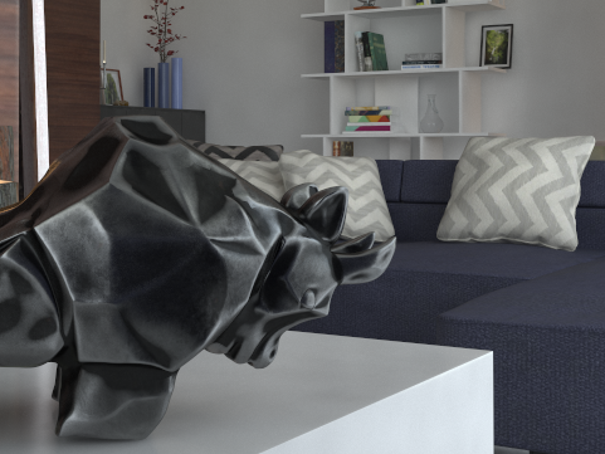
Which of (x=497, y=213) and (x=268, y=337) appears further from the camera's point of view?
(x=497, y=213)

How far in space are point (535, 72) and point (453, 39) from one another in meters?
0.48

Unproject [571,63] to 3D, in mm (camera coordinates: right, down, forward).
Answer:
(1464, -896, 6119)

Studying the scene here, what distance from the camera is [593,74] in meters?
6.07

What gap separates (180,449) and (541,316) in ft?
6.48

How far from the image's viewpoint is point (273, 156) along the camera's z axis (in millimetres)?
4548

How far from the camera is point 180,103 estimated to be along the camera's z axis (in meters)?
7.26

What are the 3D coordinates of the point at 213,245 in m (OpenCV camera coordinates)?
(-0.04, 0.01, 0.49)

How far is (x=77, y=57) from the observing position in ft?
19.9

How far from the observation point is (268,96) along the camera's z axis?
7.06 meters

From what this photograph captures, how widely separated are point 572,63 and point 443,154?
35.3 inches

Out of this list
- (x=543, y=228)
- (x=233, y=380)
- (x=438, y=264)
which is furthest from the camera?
(x=543, y=228)

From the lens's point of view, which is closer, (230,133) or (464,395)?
(464,395)

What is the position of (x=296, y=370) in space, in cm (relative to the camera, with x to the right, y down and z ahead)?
(0, 9, 68)

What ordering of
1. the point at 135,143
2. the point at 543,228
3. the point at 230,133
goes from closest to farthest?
1. the point at 135,143
2. the point at 543,228
3. the point at 230,133

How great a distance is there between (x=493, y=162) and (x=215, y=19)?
3.68 m

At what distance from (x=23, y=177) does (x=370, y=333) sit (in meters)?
2.47

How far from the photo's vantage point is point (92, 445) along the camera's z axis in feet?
1.65

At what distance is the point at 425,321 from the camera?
10.9 feet

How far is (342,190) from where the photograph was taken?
0.54m

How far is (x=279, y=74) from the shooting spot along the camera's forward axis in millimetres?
7006

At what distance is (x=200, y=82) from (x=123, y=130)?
6869 mm

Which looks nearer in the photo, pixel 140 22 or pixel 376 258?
pixel 376 258
